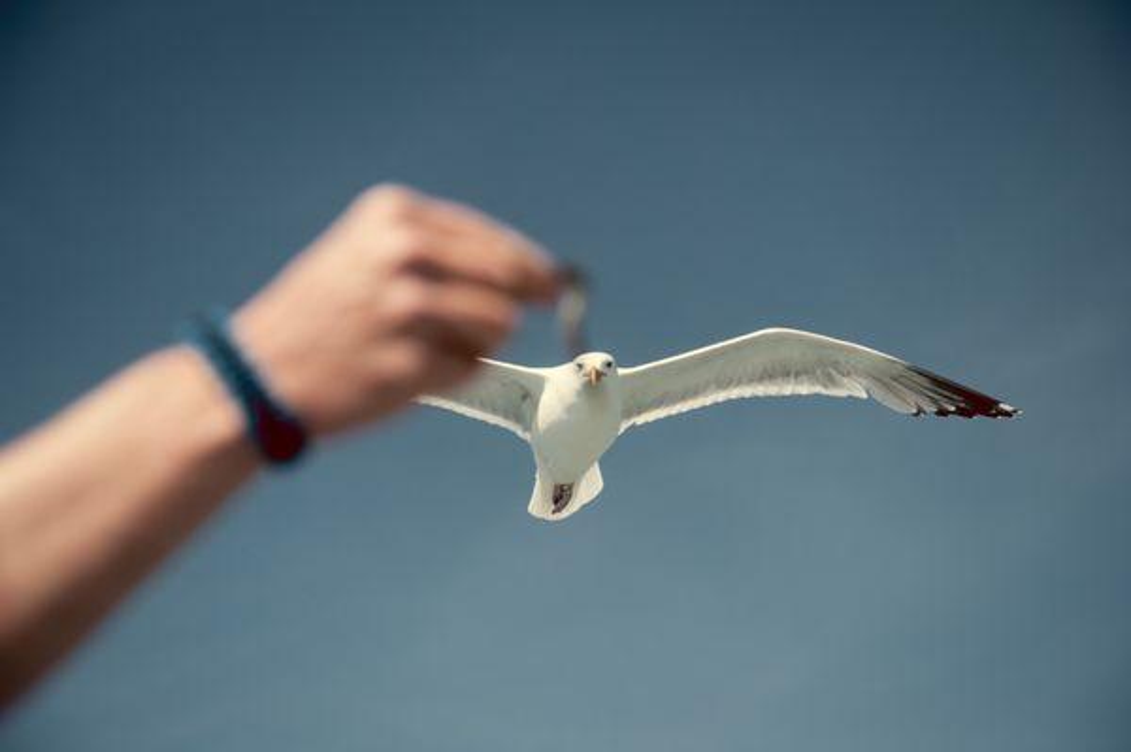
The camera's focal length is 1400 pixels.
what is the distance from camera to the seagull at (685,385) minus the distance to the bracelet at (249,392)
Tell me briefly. Roughly 1.5 m farther from the camera.
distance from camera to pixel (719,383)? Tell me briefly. I'd say 2.0 m.
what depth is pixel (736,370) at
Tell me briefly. Looks like 2.0 m.
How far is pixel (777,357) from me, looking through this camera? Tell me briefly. It's roughly 2.0 m from the lens.
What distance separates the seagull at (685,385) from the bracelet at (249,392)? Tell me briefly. It's about 1.5 m.
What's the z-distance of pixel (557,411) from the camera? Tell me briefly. The camera is 1.8 m from pixel (557,411).
